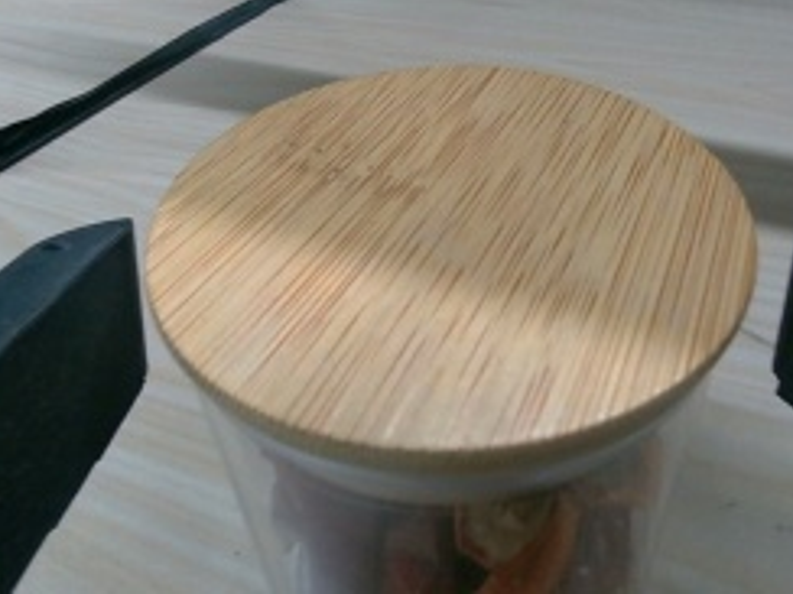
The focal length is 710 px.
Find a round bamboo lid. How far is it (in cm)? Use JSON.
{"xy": [453, 261], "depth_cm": 7.3}
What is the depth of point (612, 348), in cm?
6.2
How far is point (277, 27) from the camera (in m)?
0.354
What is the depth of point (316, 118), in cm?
9.8
